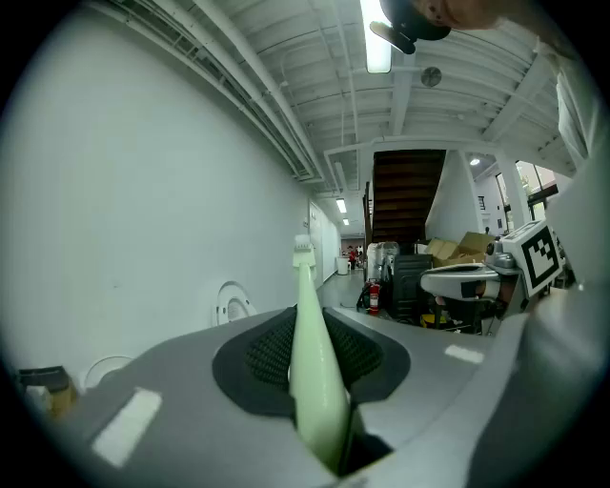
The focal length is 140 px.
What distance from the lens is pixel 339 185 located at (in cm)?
283.6

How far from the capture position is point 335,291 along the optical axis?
303.8 centimetres

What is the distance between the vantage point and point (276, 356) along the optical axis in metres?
0.078

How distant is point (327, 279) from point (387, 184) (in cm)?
299.2

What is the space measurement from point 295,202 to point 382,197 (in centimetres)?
160.3

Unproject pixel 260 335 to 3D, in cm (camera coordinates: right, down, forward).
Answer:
(-2.6, 5.3, 6.9)

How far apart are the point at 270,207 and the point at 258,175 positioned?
15.15 inches

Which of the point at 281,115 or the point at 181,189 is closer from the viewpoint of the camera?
the point at 181,189

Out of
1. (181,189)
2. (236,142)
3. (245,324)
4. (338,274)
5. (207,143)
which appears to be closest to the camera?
(245,324)

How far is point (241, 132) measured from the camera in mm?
1164

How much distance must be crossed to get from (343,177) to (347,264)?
3129mm

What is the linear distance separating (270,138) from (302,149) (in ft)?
1.494

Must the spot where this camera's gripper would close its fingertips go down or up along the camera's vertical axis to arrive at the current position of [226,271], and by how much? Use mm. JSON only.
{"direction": "down", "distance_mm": 189}

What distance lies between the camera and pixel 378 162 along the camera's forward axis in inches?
80.27

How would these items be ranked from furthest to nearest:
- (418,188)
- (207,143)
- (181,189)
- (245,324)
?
(418,188)
(207,143)
(181,189)
(245,324)

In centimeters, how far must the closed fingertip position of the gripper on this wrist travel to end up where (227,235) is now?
115.6

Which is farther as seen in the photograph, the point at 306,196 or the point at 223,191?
the point at 306,196

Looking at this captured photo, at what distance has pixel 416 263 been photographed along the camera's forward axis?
1543mm

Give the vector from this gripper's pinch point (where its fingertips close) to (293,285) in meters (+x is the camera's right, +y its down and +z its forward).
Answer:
(-0.234, 0.625, 1.982)

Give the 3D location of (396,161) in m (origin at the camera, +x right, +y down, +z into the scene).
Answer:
(1.447, -1.287, 1.959)

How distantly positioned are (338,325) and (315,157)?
208.7cm

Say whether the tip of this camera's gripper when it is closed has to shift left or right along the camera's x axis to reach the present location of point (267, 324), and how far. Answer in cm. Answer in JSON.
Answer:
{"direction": "left", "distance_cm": 3.4}

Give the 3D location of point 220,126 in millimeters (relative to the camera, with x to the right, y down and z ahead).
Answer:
(-743, -970, 918)

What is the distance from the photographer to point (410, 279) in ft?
5.144

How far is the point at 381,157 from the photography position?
192.4 centimetres

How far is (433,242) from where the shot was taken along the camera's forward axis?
5.457ft

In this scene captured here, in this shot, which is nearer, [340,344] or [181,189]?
[340,344]
